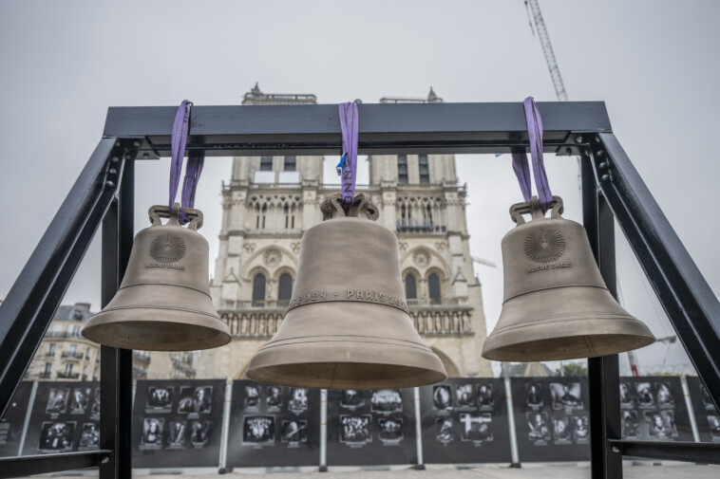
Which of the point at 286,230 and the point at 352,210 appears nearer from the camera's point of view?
the point at 352,210

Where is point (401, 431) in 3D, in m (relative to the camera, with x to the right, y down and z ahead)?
(0.70, 3.27, 8.27)

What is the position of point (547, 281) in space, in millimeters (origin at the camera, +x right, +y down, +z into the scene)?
(829, 185, 2145)

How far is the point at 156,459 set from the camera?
7945 millimetres

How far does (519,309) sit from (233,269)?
2890cm

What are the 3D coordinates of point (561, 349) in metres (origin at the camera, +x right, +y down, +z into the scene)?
(1.01, 0.55, 2.43)

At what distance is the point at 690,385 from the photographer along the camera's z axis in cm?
880

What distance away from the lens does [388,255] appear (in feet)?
7.23

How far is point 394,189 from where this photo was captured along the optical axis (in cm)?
3275

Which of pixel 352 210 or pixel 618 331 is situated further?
pixel 352 210

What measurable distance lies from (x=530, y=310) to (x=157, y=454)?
7.88m

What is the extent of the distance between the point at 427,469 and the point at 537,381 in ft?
8.44

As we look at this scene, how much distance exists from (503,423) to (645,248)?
739 centimetres

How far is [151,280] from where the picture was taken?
225cm

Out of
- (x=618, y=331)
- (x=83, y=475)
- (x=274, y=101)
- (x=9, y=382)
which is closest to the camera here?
(x=9, y=382)

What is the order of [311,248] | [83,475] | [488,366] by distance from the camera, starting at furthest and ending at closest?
[488,366], [83,475], [311,248]

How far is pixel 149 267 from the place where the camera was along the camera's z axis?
2.29 meters

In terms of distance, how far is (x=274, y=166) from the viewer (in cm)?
3416

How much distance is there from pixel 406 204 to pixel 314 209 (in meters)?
6.21

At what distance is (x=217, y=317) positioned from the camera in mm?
2305

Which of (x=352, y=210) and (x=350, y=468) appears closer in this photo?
(x=352, y=210)

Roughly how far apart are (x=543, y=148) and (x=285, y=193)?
3081 centimetres

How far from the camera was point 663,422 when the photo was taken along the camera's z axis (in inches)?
342
